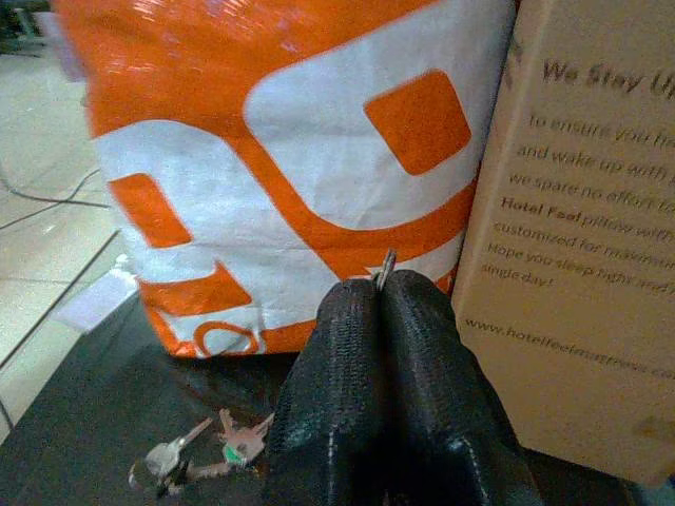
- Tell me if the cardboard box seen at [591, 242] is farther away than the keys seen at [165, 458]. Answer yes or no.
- no
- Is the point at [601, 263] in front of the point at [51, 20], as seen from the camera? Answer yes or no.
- yes
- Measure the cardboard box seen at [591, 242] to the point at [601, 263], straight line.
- Around 1.3 centimeters.
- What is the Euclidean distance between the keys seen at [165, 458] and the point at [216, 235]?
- approx 17.3 centimeters
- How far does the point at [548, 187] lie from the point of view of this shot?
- 19.2 centimeters or so.
